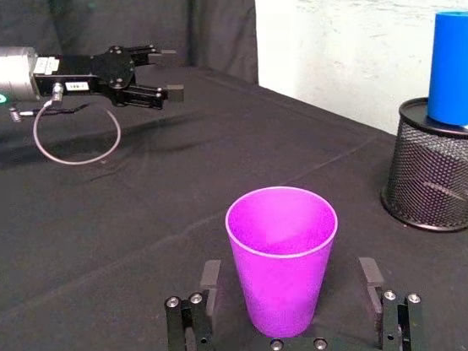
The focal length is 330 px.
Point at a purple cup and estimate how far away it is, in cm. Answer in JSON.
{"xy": [282, 258], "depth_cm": 16.1}
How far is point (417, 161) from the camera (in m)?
0.281
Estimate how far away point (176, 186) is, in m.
0.372
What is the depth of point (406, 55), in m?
0.718
